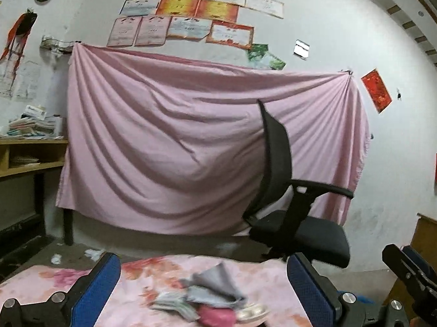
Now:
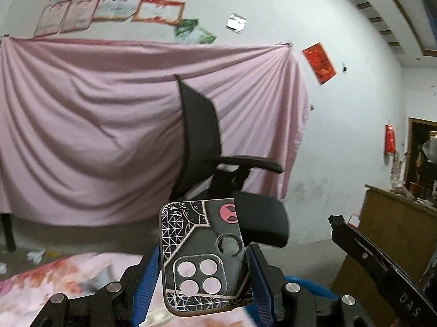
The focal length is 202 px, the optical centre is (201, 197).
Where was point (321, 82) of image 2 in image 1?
[378, 110]
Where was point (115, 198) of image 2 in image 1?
[188, 210]
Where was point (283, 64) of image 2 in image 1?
[346, 92]
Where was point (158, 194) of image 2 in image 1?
[229, 211]
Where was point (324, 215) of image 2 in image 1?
[378, 244]
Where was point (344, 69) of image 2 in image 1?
[399, 95]
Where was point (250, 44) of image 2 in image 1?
[316, 72]
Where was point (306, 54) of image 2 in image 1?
[364, 81]
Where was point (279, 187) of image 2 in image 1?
[340, 214]
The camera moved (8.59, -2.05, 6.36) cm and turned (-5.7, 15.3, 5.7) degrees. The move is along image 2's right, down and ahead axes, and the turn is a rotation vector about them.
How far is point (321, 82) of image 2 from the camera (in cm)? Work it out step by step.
In image 1: (378, 110)
Lens distortion: too large to triangulate
Depth ~ 120.3 cm
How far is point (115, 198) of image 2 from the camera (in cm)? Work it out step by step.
In image 1: (188, 210)
Lens distortion: too large to triangulate
Depth ~ 97.2 cm
